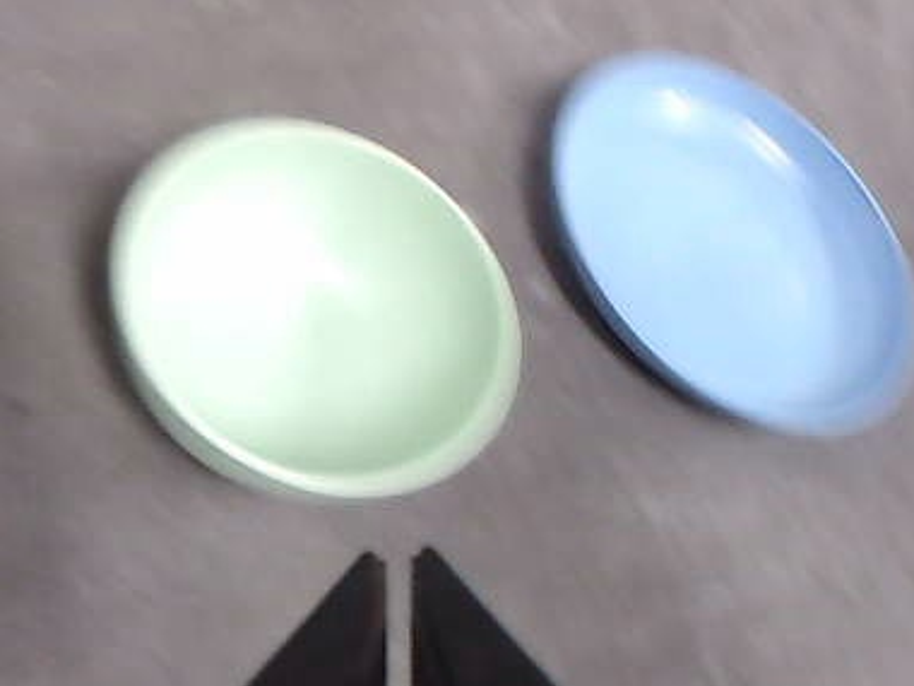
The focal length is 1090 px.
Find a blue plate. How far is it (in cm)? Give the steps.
Location: (737, 241)
Endpoints: (561, 100), (900, 396)
Apparent size = sqrt((900 - 561)**2 + (396 - 100)**2) = 450 px
Real size ~ 20.4 cm
Depth = focal length * real size / apparent size = 1090 * 20.4 / 450 = 49.4 cm
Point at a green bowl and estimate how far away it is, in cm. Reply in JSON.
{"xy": [313, 304], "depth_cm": 40.0}
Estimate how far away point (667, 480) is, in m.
0.45
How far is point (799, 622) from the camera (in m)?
0.44
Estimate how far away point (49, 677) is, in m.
0.32
